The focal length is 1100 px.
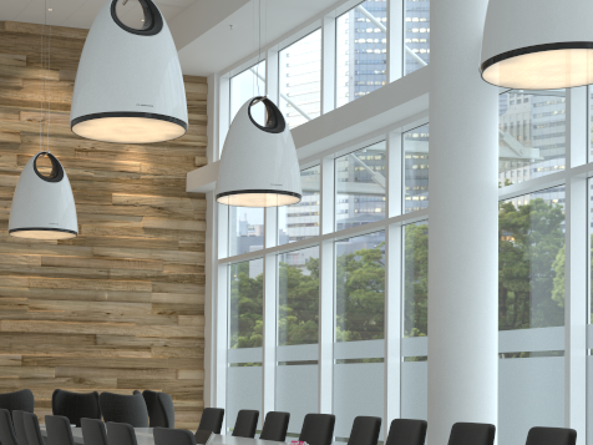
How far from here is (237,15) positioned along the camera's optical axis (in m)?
15.2

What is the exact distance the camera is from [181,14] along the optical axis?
1664cm

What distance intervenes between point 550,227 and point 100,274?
808cm

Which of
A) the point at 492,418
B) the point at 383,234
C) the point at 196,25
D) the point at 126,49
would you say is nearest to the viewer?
the point at 126,49

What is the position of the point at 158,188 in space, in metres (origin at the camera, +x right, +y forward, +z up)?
(-2.16, 17.44, 0.53)

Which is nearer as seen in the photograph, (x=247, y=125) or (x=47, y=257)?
(x=247, y=125)

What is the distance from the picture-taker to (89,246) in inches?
662

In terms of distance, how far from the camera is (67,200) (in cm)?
1360

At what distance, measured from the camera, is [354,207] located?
14293 mm

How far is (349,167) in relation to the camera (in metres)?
14.5

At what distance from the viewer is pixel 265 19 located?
50.4 feet

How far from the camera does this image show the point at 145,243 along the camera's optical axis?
17.2 metres

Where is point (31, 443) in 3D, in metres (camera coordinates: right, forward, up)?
(-2.10, 8.54, -1.75)

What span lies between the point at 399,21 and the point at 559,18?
7230 mm

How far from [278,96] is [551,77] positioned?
31.3 ft

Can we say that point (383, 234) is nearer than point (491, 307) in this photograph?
No

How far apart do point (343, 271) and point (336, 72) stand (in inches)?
103

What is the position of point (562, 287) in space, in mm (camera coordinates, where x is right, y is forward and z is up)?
(2450, 10626, -619)

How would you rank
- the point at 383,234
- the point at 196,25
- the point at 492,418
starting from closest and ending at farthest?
the point at 492,418, the point at 383,234, the point at 196,25

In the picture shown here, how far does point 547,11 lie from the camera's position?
6.55 metres

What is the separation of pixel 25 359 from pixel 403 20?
7303 millimetres

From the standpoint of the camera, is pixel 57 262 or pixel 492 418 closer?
pixel 492 418

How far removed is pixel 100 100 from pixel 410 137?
6.05m
